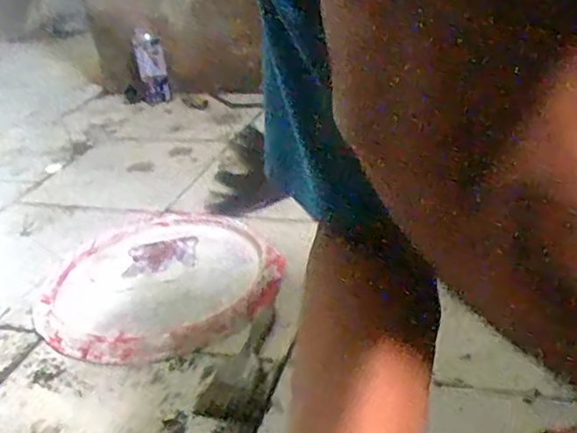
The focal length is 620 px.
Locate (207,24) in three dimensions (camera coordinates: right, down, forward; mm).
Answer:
(-191, -450, 1445)

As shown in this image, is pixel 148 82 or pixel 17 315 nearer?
pixel 17 315

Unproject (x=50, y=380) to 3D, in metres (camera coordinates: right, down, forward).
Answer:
(-0.258, 0.179, 0.668)

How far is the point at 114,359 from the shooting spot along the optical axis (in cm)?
68.1

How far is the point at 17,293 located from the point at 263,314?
34.7 cm

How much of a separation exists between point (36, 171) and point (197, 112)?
363 millimetres

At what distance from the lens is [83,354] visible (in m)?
0.68

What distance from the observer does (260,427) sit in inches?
22.65

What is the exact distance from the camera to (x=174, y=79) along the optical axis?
1491 mm

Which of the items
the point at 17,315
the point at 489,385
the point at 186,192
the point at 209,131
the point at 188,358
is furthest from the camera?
the point at 209,131

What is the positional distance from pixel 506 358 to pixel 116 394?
1.293ft

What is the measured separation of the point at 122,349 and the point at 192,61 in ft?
3.15

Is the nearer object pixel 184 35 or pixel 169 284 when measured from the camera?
pixel 169 284

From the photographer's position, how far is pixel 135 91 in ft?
4.90

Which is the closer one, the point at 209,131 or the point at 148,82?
the point at 209,131

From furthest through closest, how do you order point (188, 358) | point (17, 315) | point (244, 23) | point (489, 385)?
1. point (244, 23)
2. point (17, 315)
3. point (188, 358)
4. point (489, 385)

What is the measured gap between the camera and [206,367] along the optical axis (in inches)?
25.66

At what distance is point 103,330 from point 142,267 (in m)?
0.15

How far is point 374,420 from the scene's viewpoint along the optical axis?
11.95 inches

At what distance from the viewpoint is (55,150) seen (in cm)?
132.4

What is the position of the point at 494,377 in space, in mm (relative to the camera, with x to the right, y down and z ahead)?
(198, 155, 591)

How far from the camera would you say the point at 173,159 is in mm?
1193

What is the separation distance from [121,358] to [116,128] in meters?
0.79
